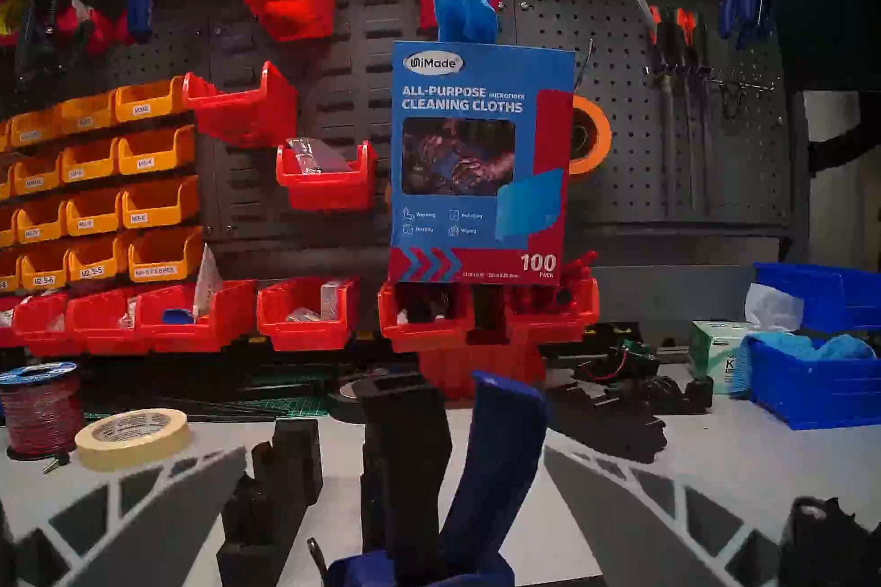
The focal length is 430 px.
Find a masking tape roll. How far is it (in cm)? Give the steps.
Location: (106, 446)
Endpoints: (77, 450), (188, 426)
Apparent size = √((188 - 77)² + (450 - 426)²) = 114 px
True size ≈ 10.9 cm
Depth = focal length × true size / apparent size = 430 × 10.9 / 114 = 41.1 cm
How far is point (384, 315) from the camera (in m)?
0.481
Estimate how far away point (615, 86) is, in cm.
58.5
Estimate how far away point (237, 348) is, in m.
0.765
